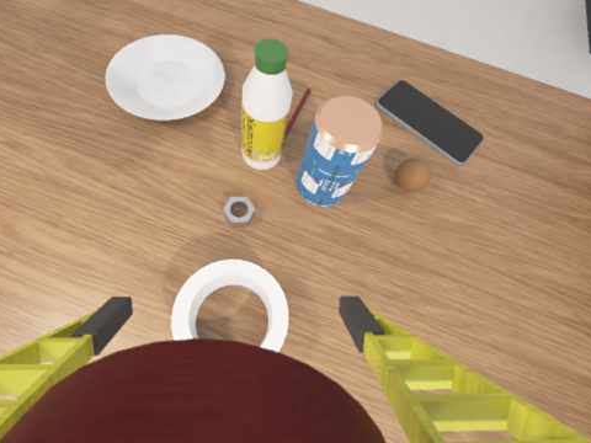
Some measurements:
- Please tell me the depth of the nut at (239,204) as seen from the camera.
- approx. 365 millimetres
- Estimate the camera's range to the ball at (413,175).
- approx. 384 millimetres
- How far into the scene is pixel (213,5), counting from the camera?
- approx. 507 millimetres
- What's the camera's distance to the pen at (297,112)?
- approx. 435 millimetres
